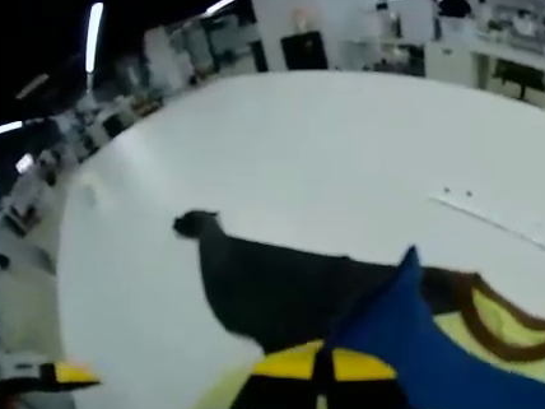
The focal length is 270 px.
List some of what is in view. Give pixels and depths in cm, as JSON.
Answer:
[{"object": "dark cloth", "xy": [282, 289], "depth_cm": 28.1}, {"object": "blue garment", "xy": [473, 385], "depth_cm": 13.4}, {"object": "pale strip", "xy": [517, 232], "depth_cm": 22.9}, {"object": "worktop", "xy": [320, 149], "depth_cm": 50.2}]

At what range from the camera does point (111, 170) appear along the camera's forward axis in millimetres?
858

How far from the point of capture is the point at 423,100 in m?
0.603

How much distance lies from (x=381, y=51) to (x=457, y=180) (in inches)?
108.19

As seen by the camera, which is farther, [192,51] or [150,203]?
[192,51]

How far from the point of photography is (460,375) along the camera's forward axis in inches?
5.77

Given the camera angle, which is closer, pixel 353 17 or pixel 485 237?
pixel 485 237

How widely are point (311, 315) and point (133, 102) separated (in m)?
5.541

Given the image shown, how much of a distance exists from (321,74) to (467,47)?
1394 mm

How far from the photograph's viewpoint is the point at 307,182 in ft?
1.406

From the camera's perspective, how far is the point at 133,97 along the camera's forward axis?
4.481 meters

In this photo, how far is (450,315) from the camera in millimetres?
193

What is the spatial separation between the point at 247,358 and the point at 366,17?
256.4 cm

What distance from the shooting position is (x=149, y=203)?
21.40 inches

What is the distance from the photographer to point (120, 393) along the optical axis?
0.735ft

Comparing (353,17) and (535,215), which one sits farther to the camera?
(353,17)

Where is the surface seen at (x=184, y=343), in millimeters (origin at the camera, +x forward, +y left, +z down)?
(262, 106, 152)

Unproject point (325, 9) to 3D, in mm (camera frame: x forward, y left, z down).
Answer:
(1987, -397, -1843)
